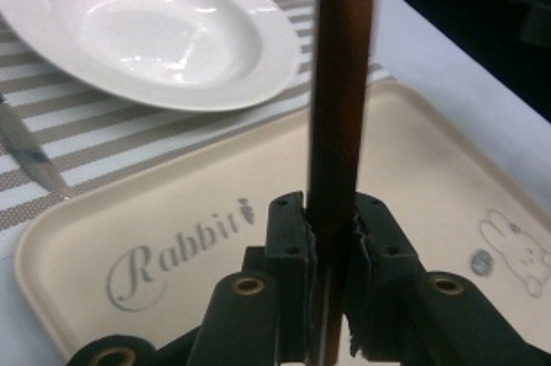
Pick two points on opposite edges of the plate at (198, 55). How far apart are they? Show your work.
True size ≈ 18.2 cm
Edges: (41, 55), (299, 55)
Size in pixels = 299 − 41 = 258 px
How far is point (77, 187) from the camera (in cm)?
21.8
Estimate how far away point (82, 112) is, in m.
0.246
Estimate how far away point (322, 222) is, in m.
0.090
